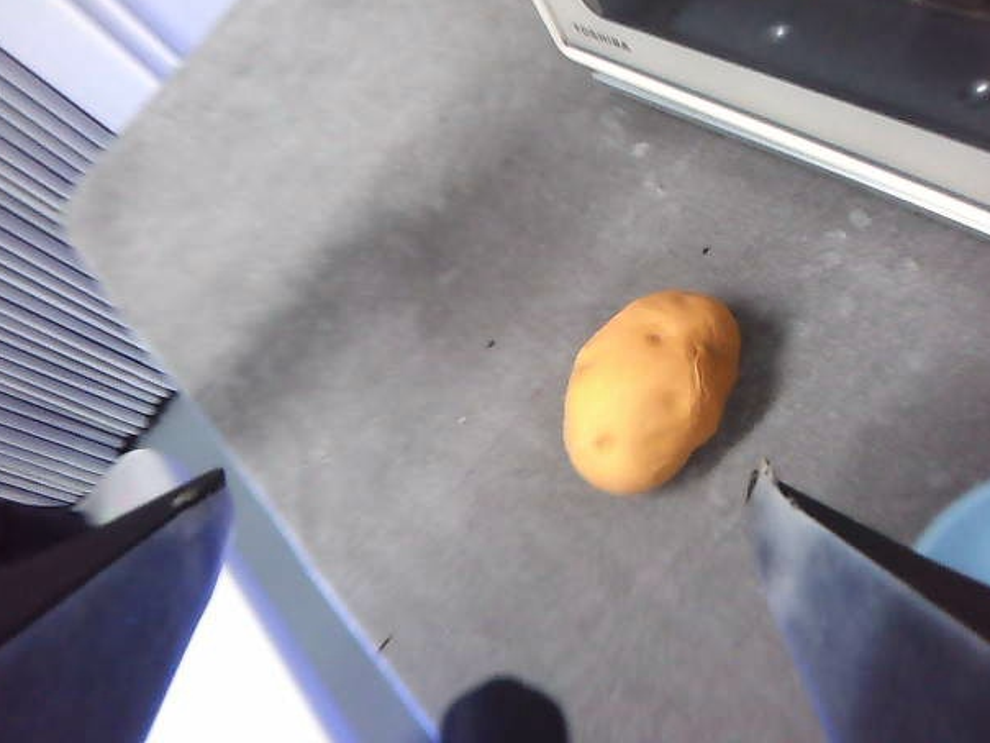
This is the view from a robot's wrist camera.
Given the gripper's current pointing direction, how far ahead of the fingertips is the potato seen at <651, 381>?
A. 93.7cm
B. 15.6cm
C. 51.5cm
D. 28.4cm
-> B
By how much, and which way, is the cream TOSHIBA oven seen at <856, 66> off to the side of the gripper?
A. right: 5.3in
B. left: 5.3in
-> A
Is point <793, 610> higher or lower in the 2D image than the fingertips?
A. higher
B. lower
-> B
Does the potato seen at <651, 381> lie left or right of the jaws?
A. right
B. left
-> A
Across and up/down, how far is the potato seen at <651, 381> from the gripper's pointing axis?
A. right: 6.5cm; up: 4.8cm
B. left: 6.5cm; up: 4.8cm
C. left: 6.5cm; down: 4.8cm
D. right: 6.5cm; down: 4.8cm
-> D
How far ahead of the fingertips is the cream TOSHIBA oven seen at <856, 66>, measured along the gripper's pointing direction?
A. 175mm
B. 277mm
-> A
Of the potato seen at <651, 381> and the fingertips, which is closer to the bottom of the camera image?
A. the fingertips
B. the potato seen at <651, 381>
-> A
